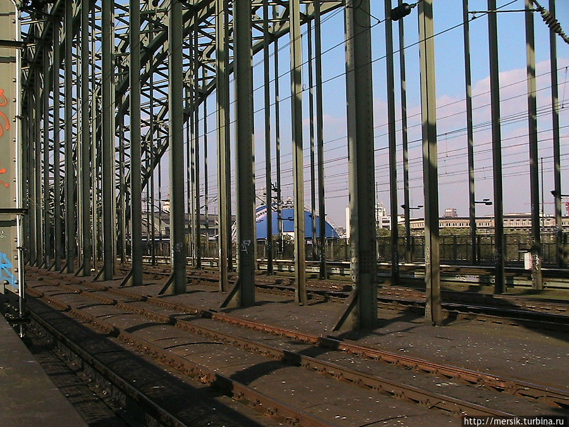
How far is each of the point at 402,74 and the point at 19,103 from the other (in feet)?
76.4

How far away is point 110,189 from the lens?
32.0 metres

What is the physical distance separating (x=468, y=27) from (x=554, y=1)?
3.67m

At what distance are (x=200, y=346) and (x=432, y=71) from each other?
8107mm

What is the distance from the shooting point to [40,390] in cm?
590

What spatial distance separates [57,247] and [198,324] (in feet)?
112

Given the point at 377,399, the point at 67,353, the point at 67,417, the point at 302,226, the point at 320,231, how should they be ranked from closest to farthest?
1. the point at 67,417
2. the point at 377,399
3. the point at 67,353
4. the point at 302,226
5. the point at 320,231

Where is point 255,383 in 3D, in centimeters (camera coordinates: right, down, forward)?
(-46, 265, 961)

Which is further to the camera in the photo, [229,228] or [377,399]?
[229,228]

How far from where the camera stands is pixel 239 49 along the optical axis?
18891 millimetres

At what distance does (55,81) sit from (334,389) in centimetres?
4256

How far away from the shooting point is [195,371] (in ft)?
33.7

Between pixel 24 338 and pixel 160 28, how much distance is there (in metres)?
32.8

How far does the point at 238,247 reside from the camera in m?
18.9

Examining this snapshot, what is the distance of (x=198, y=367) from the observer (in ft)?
33.6

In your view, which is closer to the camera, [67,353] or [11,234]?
[11,234]

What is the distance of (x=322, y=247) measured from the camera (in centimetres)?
2741

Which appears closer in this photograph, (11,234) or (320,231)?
(11,234)

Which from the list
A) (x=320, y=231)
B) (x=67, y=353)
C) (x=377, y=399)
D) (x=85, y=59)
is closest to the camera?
(x=377, y=399)

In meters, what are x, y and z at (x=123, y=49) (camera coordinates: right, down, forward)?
(-12.46, -12.73, 47.78)

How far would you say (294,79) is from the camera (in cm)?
2003

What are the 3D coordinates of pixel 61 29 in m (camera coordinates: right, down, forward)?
(-19.06, -15.74, 52.78)

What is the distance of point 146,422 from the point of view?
314 inches
